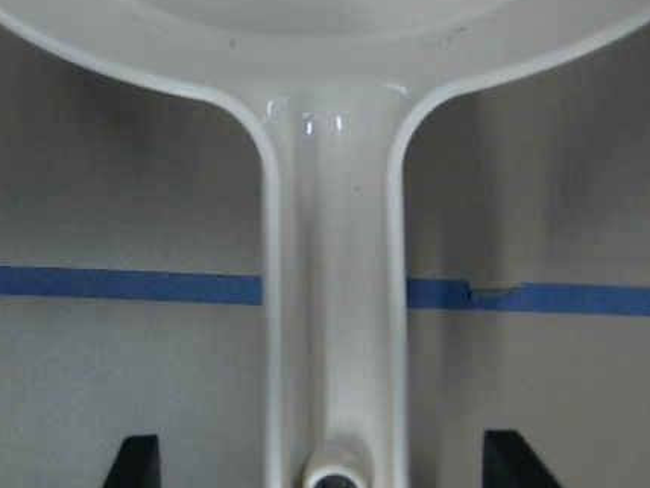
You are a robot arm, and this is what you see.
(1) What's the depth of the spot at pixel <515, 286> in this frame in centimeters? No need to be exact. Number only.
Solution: 23
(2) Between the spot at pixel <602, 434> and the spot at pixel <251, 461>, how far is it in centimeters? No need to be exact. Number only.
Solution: 12
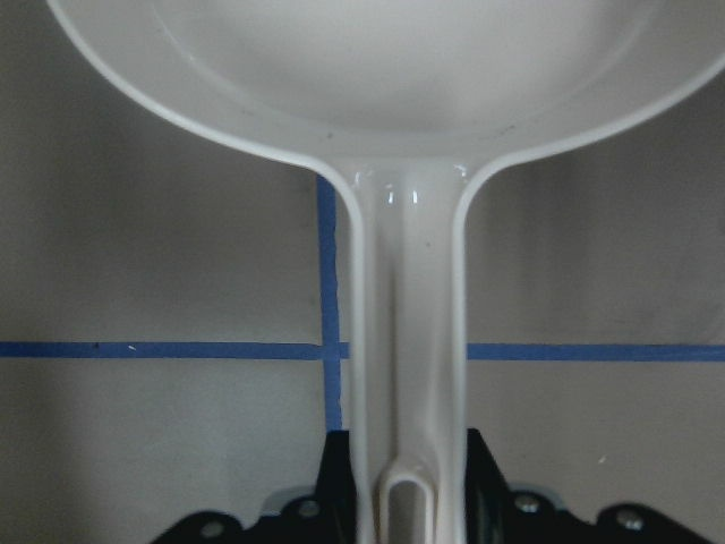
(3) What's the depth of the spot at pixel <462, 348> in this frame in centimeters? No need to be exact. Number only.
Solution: 14
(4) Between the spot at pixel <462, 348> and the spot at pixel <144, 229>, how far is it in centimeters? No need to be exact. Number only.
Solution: 21
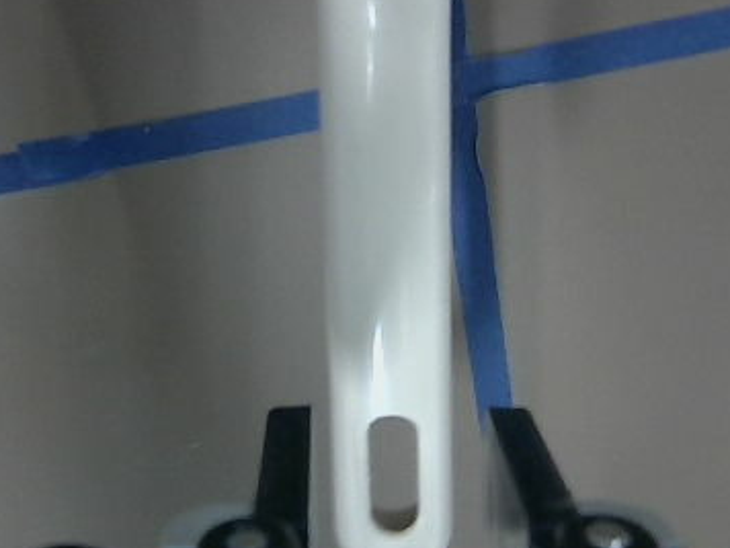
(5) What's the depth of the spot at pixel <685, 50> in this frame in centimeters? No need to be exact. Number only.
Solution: 22
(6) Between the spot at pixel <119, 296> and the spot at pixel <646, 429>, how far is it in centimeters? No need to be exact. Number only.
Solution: 15
